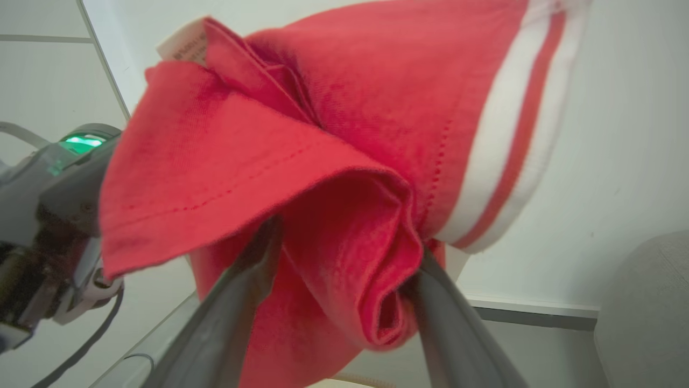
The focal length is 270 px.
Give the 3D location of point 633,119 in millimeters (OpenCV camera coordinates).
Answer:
(460, -117, 401)

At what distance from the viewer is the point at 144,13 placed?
616 mm

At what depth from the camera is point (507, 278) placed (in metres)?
0.61

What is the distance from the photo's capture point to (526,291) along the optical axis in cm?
61.0

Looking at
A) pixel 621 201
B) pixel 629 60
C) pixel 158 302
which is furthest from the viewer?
pixel 158 302

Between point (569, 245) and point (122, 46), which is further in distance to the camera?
point (122, 46)

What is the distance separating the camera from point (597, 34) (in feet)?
1.23

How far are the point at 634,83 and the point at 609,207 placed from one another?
21.7 centimetres

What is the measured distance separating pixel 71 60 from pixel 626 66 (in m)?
1.11

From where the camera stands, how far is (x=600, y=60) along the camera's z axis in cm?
38.5

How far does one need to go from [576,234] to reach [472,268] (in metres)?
0.22

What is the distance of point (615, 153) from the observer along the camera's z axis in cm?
42.9

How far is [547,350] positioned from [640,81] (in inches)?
20.17

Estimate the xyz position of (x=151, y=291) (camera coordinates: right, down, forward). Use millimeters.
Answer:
(-572, 291, 765)

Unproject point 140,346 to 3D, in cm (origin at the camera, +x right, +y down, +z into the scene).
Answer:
(-57.9, 43.3, 72.1)

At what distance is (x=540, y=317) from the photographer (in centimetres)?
59.0

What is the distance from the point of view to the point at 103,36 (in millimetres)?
640

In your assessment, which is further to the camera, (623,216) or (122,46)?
(122,46)

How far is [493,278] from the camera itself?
628 millimetres

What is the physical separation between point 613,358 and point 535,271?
0.23 meters

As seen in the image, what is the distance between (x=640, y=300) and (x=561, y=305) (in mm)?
327

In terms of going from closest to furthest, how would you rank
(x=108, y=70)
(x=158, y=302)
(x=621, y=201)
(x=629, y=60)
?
(x=629, y=60) → (x=621, y=201) → (x=108, y=70) → (x=158, y=302)

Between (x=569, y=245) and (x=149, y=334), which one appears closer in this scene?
(x=569, y=245)
